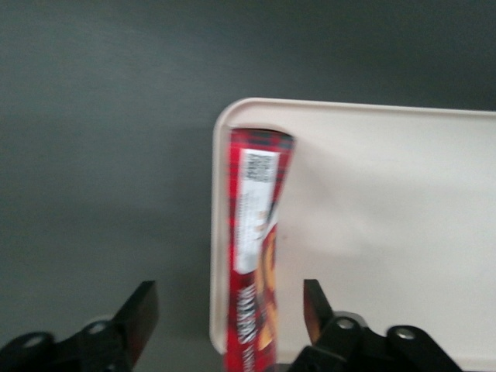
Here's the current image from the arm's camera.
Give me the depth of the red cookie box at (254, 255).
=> 17.9 centimetres
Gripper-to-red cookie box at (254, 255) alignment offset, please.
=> Right 1.5 centimetres and up 1.1 centimetres
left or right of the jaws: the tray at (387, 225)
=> Right
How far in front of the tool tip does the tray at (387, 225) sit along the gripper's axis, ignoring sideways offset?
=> 12.4 centimetres
